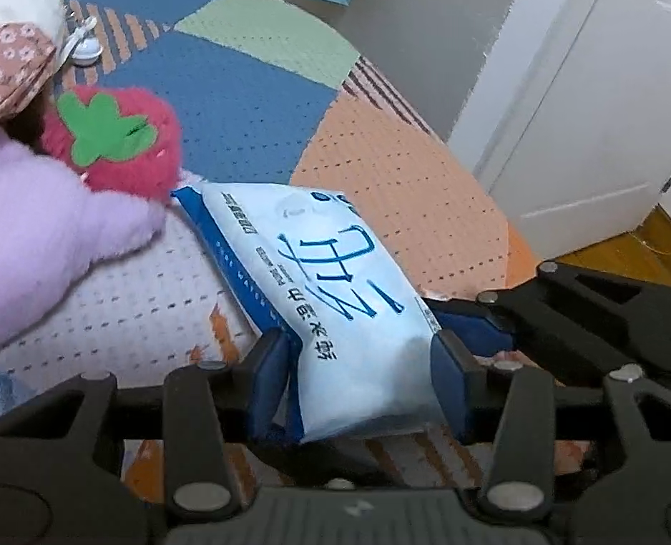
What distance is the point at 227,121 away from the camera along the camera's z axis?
0.881 ft

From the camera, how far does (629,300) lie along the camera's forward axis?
0.16m

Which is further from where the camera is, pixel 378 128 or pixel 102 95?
pixel 378 128

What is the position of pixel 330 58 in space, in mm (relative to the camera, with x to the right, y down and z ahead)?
(-4, -146, 346)

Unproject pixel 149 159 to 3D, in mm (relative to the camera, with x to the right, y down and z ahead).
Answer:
(-73, -43, 198)

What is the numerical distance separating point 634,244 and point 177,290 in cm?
150.8

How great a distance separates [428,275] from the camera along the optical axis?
0.24 meters

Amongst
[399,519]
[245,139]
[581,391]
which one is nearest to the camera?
[399,519]

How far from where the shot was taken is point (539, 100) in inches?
26.79

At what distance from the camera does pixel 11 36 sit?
160 millimetres

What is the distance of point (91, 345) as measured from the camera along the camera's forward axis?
0.18 meters

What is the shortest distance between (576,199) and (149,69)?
96.6 cm

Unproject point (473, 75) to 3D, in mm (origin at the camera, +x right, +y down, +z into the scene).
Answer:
(166, -234, 595)

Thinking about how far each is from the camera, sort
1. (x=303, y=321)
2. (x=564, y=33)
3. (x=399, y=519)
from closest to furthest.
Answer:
(x=399, y=519) < (x=303, y=321) < (x=564, y=33)

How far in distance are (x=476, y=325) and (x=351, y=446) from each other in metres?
0.06

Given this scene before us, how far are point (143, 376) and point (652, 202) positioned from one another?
1.50m

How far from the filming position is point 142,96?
21.0 centimetres

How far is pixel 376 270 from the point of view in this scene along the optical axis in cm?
18.2

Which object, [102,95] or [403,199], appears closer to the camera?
[102,95]

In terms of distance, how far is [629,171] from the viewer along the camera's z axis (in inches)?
41.13

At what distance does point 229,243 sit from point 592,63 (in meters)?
0.69

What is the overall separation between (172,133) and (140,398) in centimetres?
14.6
